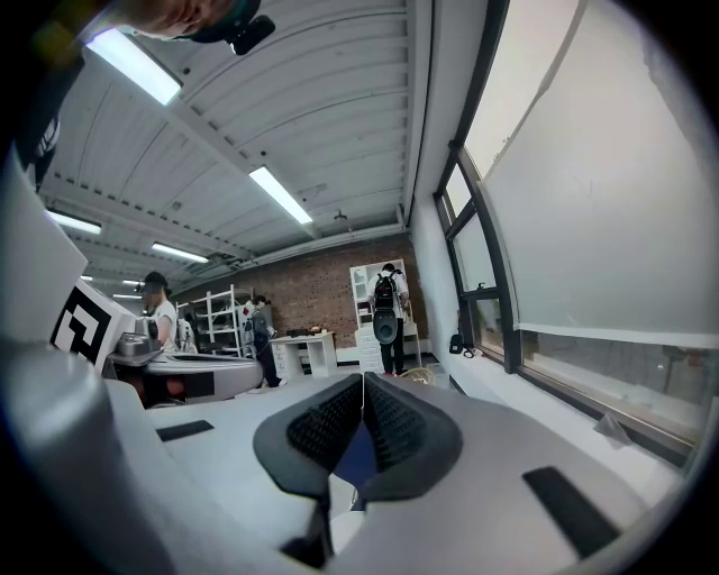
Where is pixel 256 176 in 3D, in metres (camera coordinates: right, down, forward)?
(-1.145, -1.204, 1.468)

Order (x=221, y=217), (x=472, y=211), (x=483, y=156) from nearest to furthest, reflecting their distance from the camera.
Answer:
(x=483, y=156) < (x=472, y=211) < (x=221, y=217)

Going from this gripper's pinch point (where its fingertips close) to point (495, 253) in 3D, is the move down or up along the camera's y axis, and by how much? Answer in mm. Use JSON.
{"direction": "up", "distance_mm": 358}

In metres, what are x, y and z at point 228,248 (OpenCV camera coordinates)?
(-3.225, -0.956, 3.422)

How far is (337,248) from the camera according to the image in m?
3.846

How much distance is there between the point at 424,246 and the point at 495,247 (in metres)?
1.520

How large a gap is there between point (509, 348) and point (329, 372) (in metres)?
2.999

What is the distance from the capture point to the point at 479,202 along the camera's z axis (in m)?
1.304

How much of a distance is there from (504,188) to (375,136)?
1.517m

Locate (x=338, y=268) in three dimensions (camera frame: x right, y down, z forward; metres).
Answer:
(-0.548, -0.440, 3.796)

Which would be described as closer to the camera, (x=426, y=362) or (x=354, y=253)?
(x=426, y=362)

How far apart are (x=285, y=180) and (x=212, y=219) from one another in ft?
5.638

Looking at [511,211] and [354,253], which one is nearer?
[511,211]

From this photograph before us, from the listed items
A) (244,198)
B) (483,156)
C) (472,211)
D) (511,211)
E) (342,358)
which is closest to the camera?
(511,211)

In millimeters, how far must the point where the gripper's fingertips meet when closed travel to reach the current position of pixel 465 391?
2046

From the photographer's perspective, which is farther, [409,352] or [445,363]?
[409,352]

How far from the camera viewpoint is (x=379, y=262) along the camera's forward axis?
12.074ft

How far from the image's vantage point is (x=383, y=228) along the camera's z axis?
3.314 metres

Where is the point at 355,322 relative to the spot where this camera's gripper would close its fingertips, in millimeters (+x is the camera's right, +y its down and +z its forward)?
(-156, 692, 3535)

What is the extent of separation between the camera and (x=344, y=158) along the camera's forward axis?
1908mm

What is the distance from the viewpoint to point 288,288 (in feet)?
12.907

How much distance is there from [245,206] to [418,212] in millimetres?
2902

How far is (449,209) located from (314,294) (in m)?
3.177

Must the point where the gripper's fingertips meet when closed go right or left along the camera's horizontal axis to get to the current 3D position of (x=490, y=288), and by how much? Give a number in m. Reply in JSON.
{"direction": "right", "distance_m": 1.264}

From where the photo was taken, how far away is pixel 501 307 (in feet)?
4.018

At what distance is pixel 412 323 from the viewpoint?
283.9 cm

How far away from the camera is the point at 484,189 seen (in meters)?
1.268
